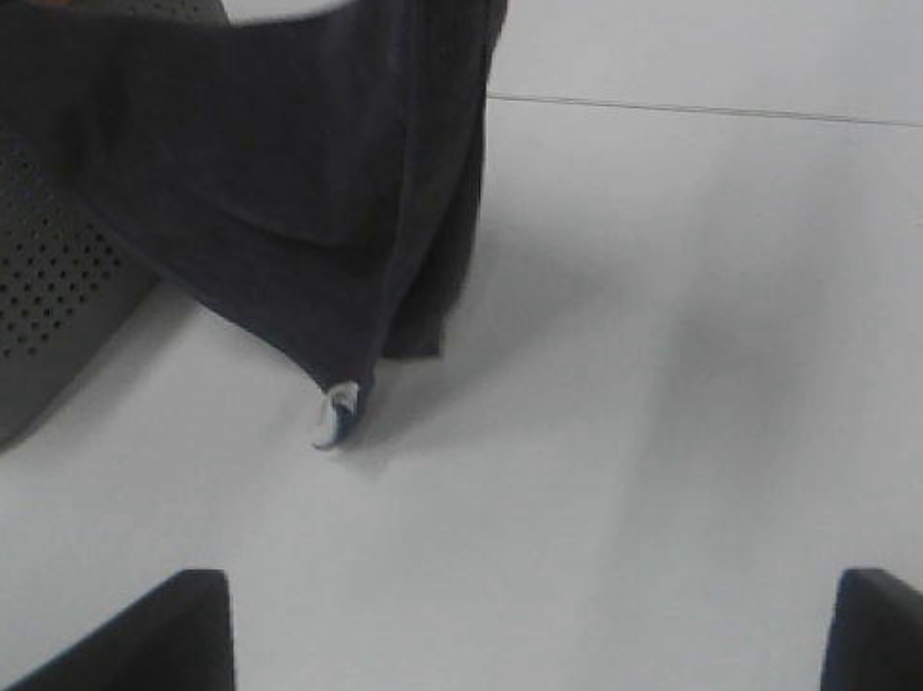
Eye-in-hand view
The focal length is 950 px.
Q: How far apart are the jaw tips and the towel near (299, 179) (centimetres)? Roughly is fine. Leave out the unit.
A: 38
